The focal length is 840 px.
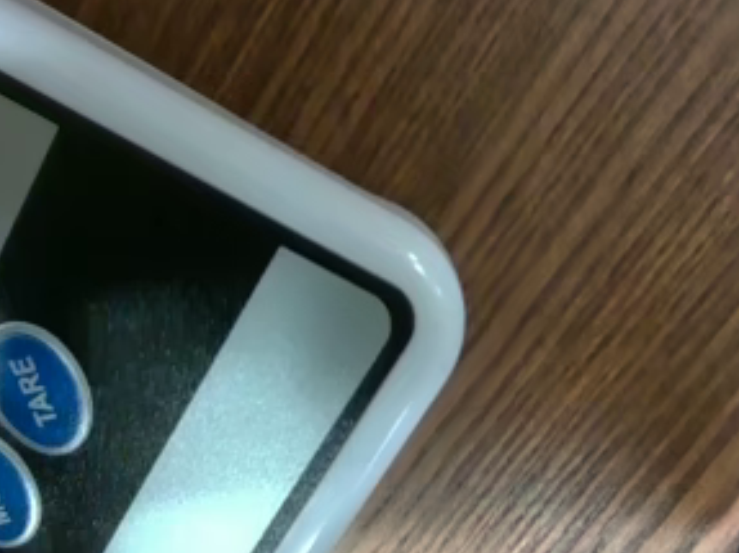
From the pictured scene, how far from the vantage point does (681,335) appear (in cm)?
10.1

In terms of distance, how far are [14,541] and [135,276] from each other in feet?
0.12

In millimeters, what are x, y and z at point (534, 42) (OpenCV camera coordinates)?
(19, -26, 94)

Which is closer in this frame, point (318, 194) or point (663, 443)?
point (318, 194)

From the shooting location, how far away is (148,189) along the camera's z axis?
0.08 m

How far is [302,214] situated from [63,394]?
0.03 metres

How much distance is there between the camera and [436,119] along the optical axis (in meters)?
0.10

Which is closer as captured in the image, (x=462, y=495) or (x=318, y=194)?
(x=318, y=194)

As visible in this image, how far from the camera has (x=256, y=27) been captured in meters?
0.10

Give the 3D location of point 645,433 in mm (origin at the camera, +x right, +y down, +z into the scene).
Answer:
(35, 20, 105)

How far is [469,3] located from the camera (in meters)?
0.09

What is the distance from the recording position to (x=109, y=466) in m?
0.09

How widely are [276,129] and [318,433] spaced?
36 millimetres

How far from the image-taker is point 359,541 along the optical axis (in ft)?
0.36

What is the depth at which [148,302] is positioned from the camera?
0.09 metres

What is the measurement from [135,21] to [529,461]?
7.2 centimetres

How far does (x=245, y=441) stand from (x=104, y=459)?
0.01 m

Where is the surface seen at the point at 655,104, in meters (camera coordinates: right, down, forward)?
(0.033, -0.020, 0.095)

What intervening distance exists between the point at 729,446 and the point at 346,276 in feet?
0.18

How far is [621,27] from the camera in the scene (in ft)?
0.31

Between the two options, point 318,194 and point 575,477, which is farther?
point 575,477
